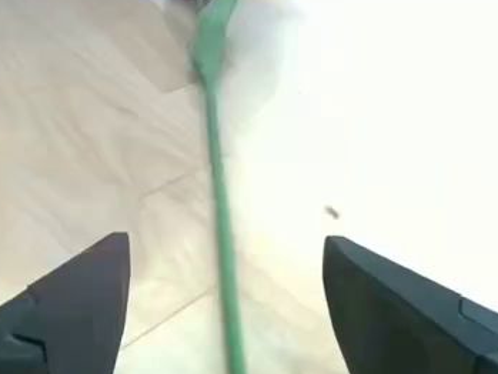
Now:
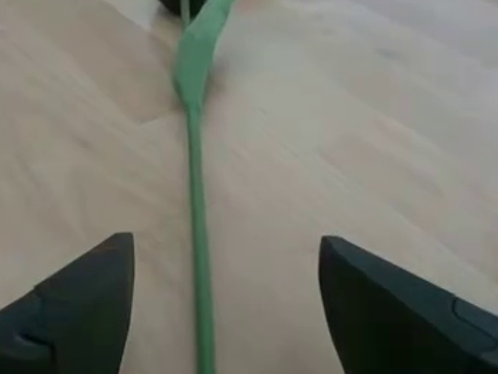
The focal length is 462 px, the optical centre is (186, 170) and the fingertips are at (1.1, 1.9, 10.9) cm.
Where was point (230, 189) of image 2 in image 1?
[242, 149]
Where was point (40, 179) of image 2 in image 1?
[89, 137]
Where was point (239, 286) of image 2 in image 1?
[260, 240]
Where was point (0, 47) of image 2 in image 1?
[40, 22]
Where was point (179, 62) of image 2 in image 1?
[197, 41]
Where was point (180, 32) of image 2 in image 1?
[195, 14]
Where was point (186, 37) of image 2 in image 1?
[203, 19]
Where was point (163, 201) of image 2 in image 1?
[190, 156]
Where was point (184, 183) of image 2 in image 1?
[205, 144]
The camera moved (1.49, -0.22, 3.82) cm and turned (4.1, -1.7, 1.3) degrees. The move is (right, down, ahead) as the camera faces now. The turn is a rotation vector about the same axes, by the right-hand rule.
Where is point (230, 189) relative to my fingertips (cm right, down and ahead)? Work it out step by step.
Same point in image 1: (242, 149)
Lens distortion: small
Corrected for the turn = (242, 149) rotated by (-4.1, 1.7, -1.3) degrees = (256, 181)
Shift in x = 256 - 230 = 26 px
Pixels from centre = 256 - 186 = 70 px
Depth = (focal length × move right - pixels from centre × move ahead) / shift = (462 × 1.49 - 70 × 3.82) / 26 = (688.38 - 267.4) / 26 = 420.98 / 26 = 16.2 cm
Right of the camera = (x - centre x) × depth / focal length = (230 - 186) × 16.2 / 462 = 1.5 cm
Down from the camera = (y - centre y) × depth / focal length = (189 - 170) × 16.2 / 462 = 0.7 cm
From the fingertips = (right, down, depth) - fingertips = (1.5, 0.7, 16.2) - (1.1, 1.9, 10.9) = (0.4, -1.2, 5.3) cm
Between the fingers? no
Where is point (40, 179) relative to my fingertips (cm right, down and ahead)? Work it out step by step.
Same point in image 1: (89, 137)
Lens distortion: small
Corrected for the turn = (89, 137) rotated by (-4.1, 1.7, -1.3) degrees = (103, 172)
Shift in x = 103 - 40 = 63 px
Pixels from centre = 103 - 186 = -83 px
Depth = (focal length × move right - pixels from centre × move ahead) / shift = (462 × 1.49 - (-83) × 3.82) / 63 = (688.38 - (-317.06)) / 63 = 1005.44 / 63 = 16.0 cm
Right of the camera = (x - centre x) × depth / focal length = (40 - 186) × 16.0 / 462 = -5.1 cm
Down from the camera = (y - centre y) × depth / focal length = (179 - 170) × 16.0 / 462 = 0.3 cm
From the fingertips = (right, down, depth) - fingertips = (-5.1, 0.3, 16.0) - (1.1, 1.9, 10.9) = (-6.2, -1.6, 5.1) cm
Between the fingers? no
